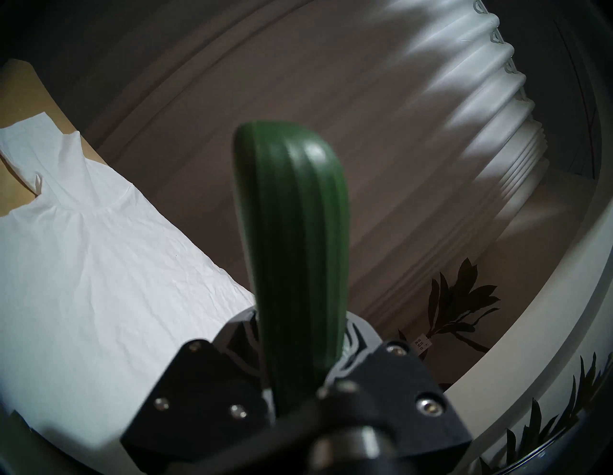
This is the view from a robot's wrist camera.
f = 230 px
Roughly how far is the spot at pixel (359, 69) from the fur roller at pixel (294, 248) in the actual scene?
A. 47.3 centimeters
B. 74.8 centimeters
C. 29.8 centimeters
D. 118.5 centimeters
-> D
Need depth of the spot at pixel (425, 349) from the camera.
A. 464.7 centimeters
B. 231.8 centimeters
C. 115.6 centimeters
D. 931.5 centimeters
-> C
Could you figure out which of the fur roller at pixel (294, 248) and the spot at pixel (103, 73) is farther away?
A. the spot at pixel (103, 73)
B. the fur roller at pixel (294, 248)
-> A
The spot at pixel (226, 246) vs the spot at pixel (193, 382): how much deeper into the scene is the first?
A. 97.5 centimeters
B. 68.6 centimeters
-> A
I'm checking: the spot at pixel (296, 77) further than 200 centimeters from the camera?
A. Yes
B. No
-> B
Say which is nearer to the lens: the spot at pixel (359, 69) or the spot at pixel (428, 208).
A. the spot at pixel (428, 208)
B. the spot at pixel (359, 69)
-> B
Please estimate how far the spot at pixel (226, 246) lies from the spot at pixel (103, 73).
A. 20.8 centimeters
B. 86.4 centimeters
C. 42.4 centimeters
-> B
